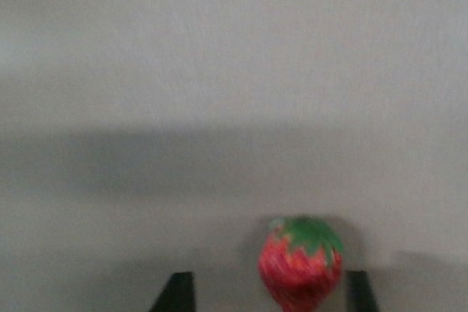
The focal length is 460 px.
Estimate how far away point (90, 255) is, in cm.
20.4
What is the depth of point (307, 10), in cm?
17.7
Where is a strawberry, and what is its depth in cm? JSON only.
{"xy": [301, 256], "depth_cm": 16.5}
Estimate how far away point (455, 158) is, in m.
0.171
